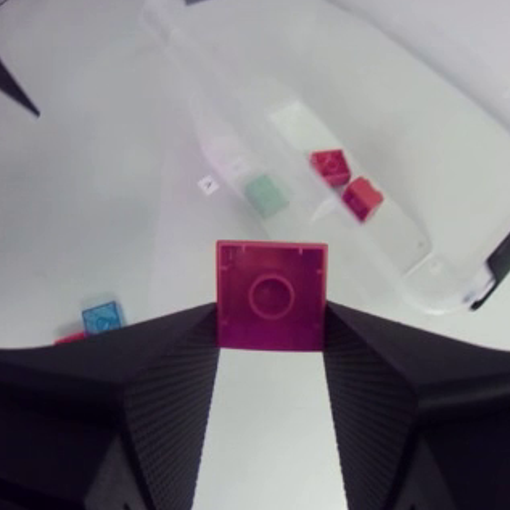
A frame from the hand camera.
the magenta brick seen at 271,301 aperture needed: 3.0 cm
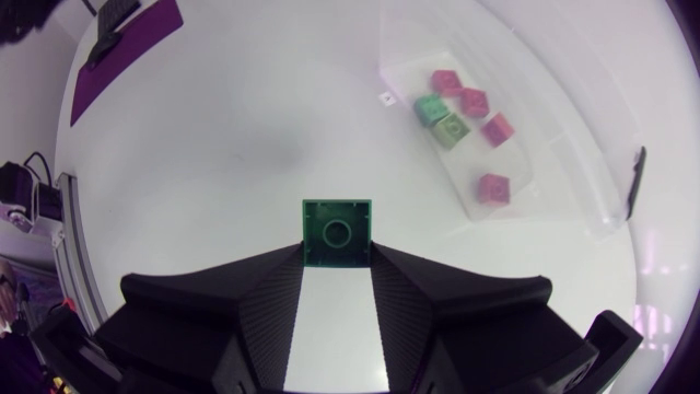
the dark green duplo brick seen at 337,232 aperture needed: 2.9 cm
